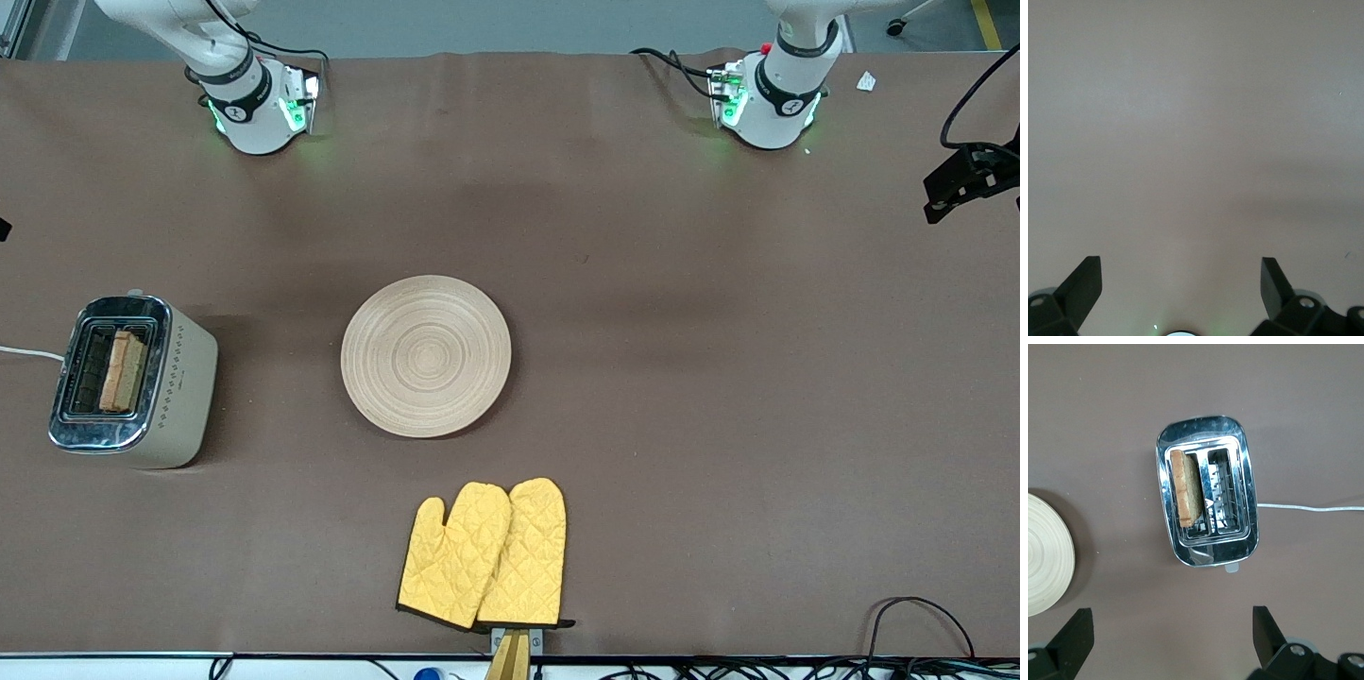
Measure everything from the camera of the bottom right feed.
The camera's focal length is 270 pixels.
lateral correction for the toaster located at (1207,491)	right
claw tip to the toast located at (1184,488) distance	21.4 cm
the toaster located at (1207,491) forward separation from the fingertips along the tool axis	29.5 cm
